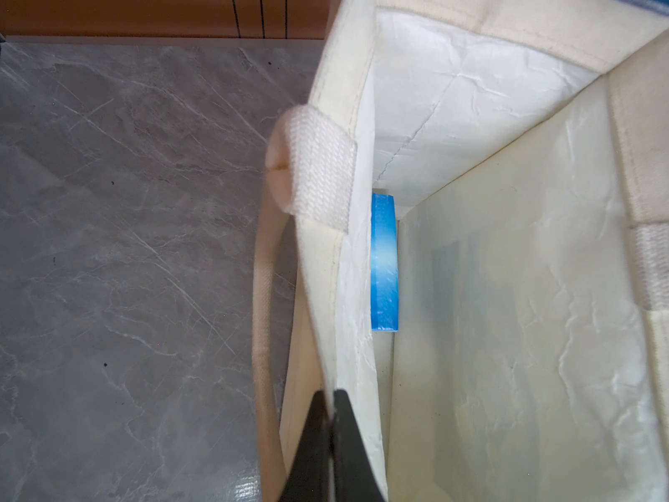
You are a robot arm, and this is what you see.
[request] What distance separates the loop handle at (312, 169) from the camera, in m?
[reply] Depth: 0.094 m.
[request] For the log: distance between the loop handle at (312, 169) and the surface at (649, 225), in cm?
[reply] That's roughly 16.6 cm.
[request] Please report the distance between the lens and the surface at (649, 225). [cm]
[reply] Roughly 13.6 cm.
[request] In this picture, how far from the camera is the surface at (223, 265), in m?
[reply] I'd estimate 0.350 m.
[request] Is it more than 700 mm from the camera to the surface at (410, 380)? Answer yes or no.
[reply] No.
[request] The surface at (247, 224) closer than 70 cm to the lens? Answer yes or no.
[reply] Yes.
